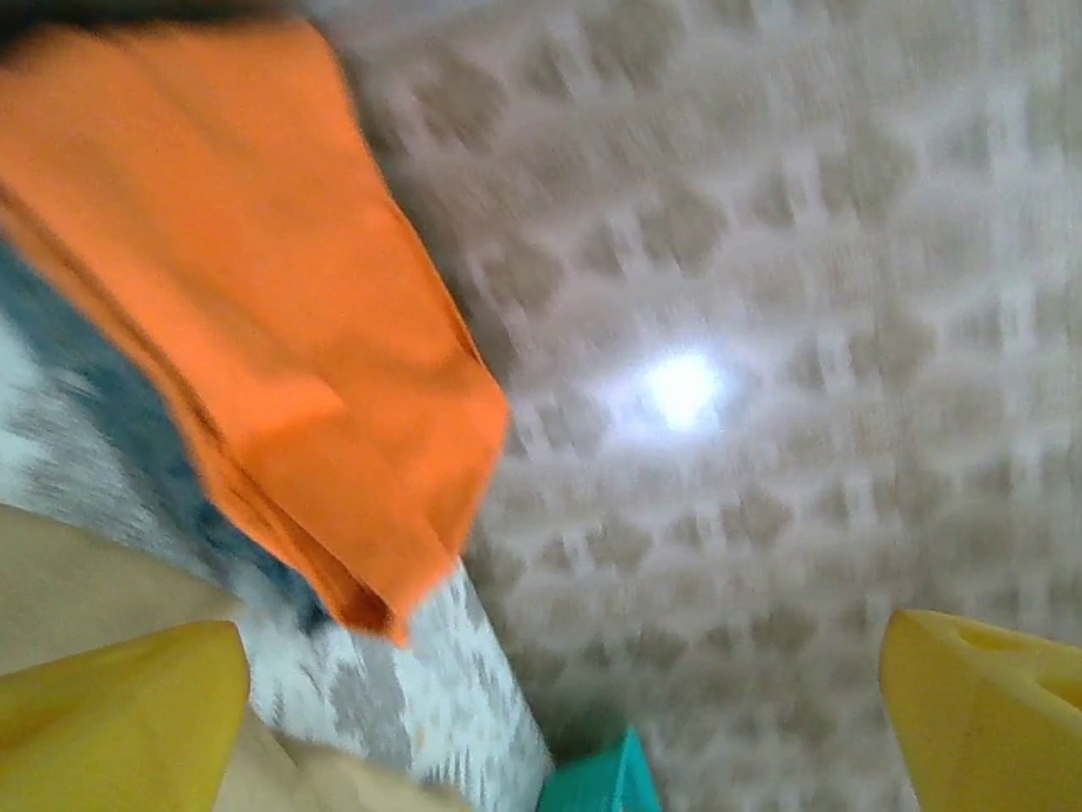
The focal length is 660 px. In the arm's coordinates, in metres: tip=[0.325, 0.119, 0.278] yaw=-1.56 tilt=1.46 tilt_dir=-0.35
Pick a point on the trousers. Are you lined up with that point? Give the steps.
Trousers: at (68, 591)
Spot straight below the gripper: left of the image
Offset right in the image ≈ 0.082 m
Offset up in the image ≈ 0.087 m
Image right, in the arm's axes = (cos(yaw), sin(yaw)) = (cos(-1.56), sin(-1.56)) = (0.011, -1.000)
Image up, in the arm's axes = (-sin(yaw), cos(yaw)) = (1.000, 0.011)
Move = offset right × image right + offset up × image up = 0.082 × (0.011, -1.000) + 0.087 × (1.000, 0.011) = (0.088, -0.081) m
Goal = tip + move = (0.325, 0.119) + (0.088, -0.081) = (0.413, 0.038) m
Length of the move = √(0.088² + (-0.081)²) = 0.120 m
Lined up (within 0.02 m)? 0.120 ≥ 0.02, so no
